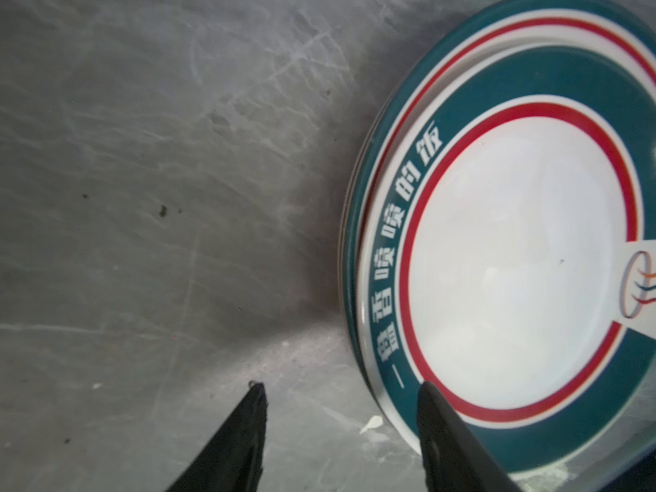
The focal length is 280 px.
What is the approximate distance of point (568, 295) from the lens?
0.454 feet

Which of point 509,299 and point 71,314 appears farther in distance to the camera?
point 509,299

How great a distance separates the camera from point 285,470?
143 mm

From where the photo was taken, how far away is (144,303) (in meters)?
0.12

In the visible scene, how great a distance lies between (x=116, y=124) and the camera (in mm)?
106

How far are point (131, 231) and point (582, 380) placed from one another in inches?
8.76

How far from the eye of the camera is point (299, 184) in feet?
0.40

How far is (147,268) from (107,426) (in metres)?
0.07

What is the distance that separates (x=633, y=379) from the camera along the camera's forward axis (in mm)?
136

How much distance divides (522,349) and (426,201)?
9.5 cm

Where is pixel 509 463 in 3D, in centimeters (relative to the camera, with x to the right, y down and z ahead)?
(8.5, 9.5, 12.5)

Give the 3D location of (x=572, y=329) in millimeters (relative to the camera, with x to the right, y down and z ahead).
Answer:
(131, 42, 140)

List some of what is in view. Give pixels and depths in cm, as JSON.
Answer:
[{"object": "marble bench", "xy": [87, 170], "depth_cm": 10.7}]

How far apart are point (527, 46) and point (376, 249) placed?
0.314ft

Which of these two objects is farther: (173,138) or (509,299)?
(509,299)

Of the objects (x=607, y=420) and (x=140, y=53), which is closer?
(x=140, y=53)

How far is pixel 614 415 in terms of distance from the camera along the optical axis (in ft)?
0.44

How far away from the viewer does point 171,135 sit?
110 mm
